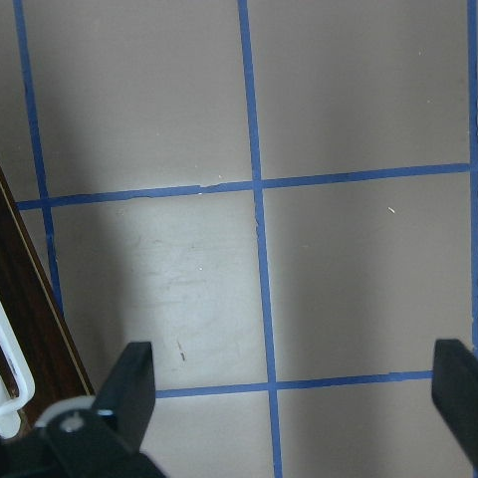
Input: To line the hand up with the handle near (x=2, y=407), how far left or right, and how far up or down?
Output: left 22cm, then down 14cm
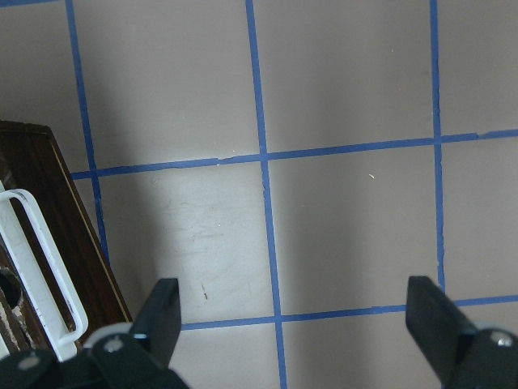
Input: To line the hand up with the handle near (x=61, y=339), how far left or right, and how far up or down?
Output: left 22cm, then down 15cm
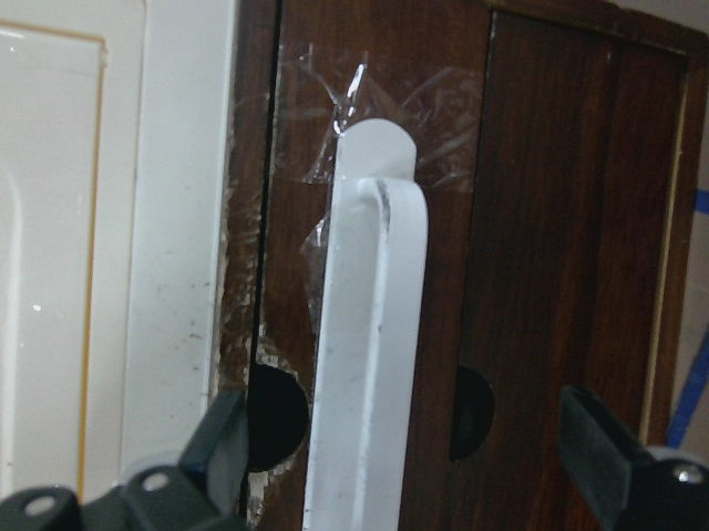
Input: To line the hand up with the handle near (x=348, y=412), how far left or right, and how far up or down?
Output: left 2cm, then down 2cm
